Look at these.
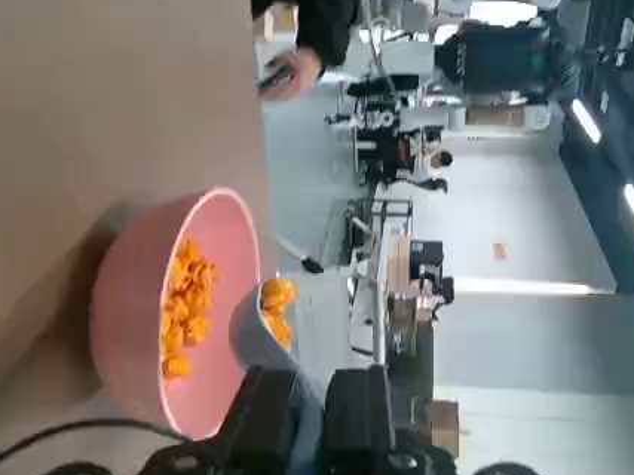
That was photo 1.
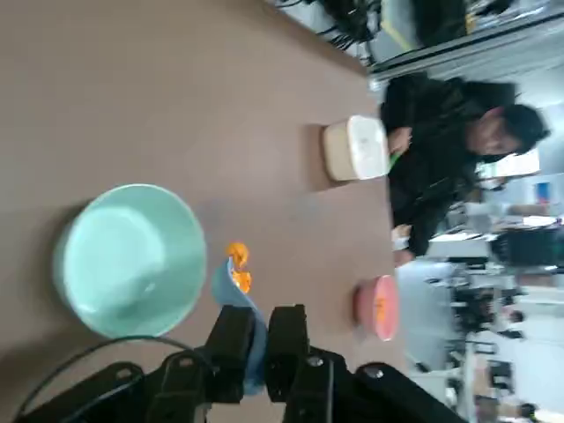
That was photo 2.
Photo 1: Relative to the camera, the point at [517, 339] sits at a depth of 555 centimetres.
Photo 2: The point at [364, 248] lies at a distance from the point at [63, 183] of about 64 centimetres.
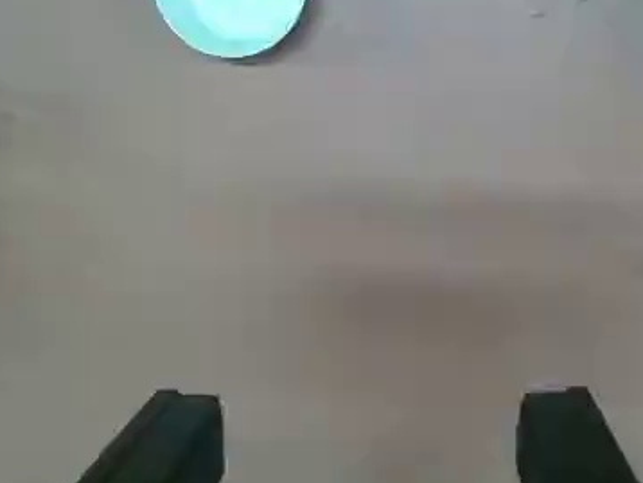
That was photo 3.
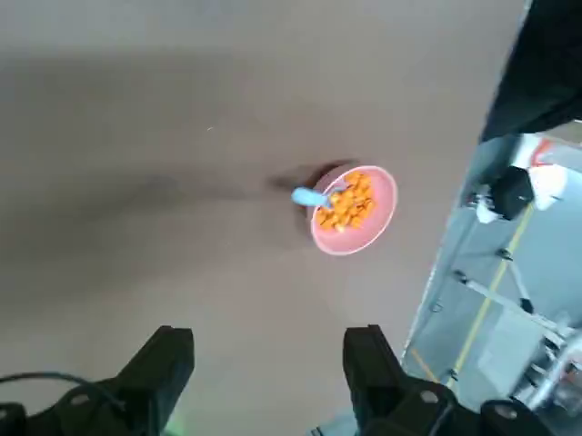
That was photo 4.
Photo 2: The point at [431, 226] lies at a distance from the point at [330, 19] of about 116 centimetres.
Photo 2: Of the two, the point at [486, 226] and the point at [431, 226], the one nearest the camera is the point at [431, 226].
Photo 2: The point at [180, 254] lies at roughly 32 centimetres from the camera.
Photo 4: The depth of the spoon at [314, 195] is 40 centimetres.
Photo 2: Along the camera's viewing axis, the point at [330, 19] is 70 centimetres out.
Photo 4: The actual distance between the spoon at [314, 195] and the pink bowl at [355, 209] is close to 14 centimetres.
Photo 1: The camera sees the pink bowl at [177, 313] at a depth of 35 centimetres.
